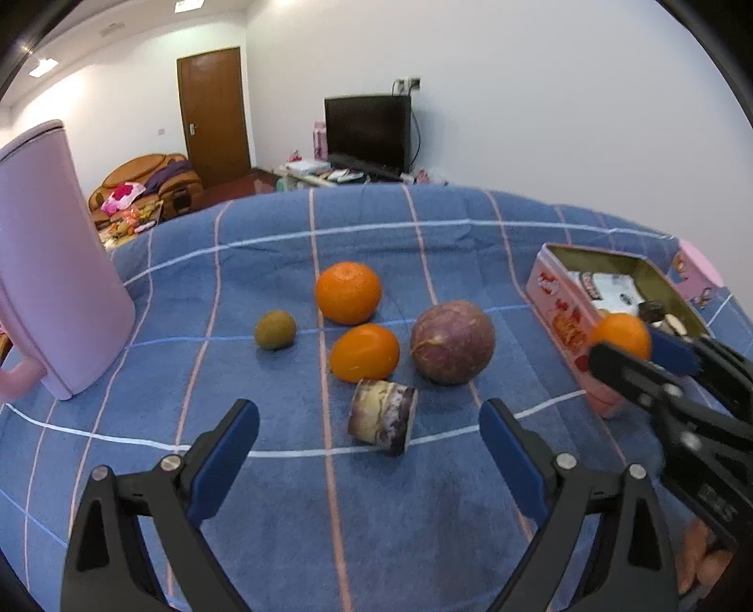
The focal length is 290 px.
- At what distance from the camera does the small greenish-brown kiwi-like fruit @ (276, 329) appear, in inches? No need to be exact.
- Roughly 7in from the viewpoint.
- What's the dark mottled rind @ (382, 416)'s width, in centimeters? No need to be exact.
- I'd put it at 3cm.
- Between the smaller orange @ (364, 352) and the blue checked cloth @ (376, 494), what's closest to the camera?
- I'd say the blue checked cloth.
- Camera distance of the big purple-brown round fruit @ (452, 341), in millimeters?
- It's roughly 143mm from the lens.
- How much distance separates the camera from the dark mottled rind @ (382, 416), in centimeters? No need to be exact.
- I'd say 12cm.
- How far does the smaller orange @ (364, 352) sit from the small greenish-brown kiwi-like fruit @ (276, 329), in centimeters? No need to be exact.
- Somewhere around 6cm.
